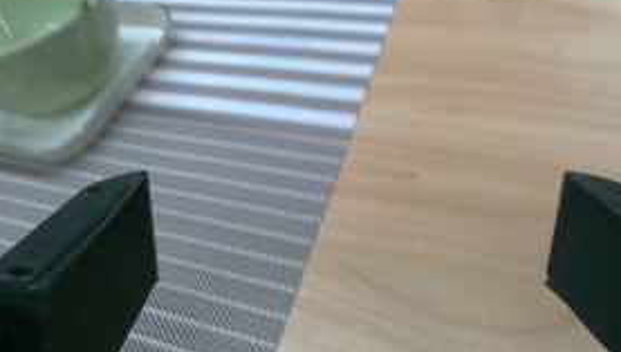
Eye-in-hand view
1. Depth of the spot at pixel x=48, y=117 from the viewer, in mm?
314 mm
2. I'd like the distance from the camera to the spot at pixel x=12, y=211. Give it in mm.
272 mm
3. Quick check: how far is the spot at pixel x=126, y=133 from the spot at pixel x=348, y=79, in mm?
141 mm
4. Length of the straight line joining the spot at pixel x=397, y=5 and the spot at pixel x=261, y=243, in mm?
207 mm
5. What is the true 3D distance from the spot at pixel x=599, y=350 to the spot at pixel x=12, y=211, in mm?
294 mm
